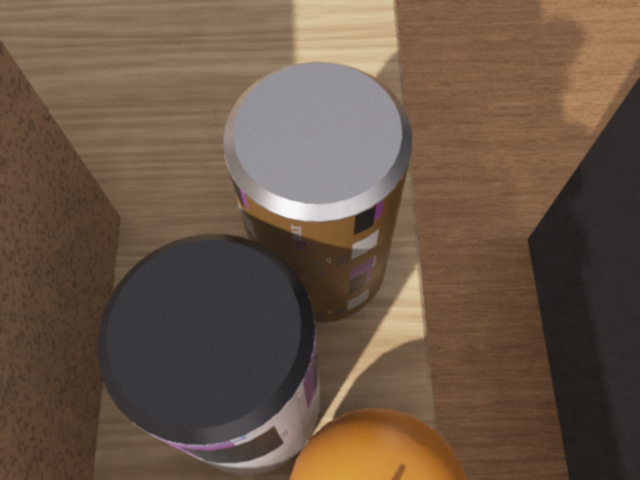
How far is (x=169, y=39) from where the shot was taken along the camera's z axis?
1.284 ft

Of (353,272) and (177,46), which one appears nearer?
(353,272)

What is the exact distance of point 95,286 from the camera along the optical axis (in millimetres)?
299

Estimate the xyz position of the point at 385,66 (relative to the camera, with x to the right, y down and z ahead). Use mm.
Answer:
(40, -105, 380)

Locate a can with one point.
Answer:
[214, 352]

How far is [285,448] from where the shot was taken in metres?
0.247

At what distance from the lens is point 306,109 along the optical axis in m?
0.220

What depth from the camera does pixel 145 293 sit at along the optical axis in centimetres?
19.3

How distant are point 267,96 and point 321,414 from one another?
0.502 feet

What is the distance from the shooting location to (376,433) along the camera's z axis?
0.234 meters

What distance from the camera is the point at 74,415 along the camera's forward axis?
26.8 cm

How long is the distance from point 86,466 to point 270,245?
13.6 centimetres

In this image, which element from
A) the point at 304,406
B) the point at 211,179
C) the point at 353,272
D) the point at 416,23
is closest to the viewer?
the point at 304,406

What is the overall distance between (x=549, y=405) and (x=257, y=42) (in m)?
0.846

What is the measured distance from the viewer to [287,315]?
0.189 meters

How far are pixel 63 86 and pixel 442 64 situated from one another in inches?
41.40

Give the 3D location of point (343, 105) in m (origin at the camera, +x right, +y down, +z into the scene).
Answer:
(0.008, -0.047, 0.221)

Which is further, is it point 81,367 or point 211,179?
point 211,179
